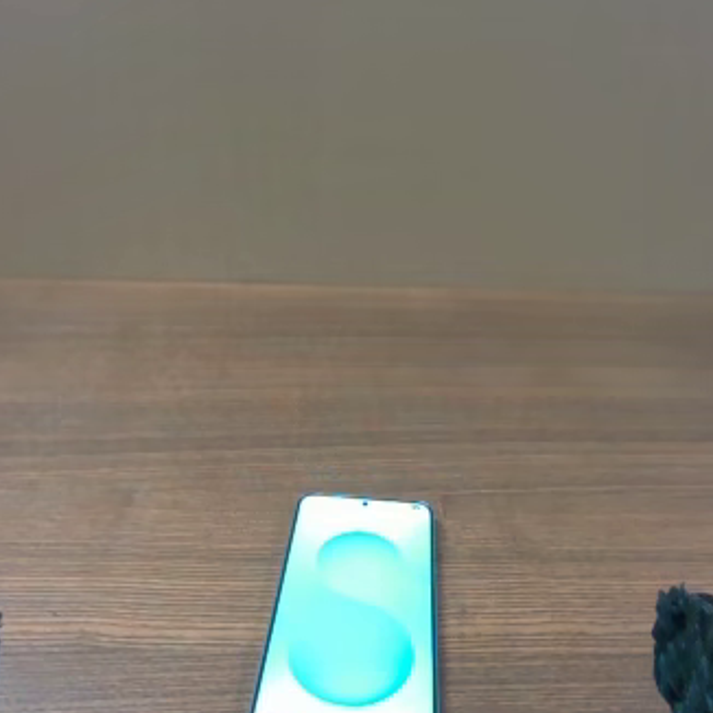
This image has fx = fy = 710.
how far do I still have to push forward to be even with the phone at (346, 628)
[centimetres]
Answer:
The phone at (346, 628): 14.1 centimetres.
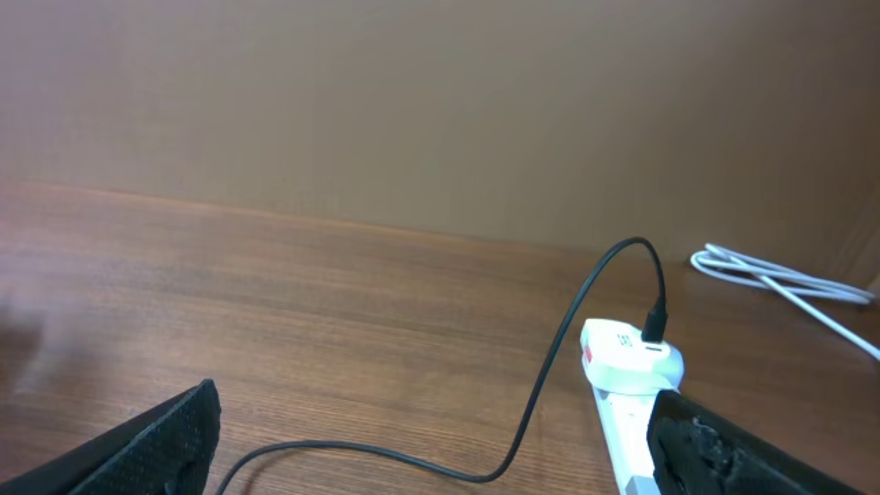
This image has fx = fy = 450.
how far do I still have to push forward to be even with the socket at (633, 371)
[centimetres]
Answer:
The socket at (633, 371): 18.8 centimetres.
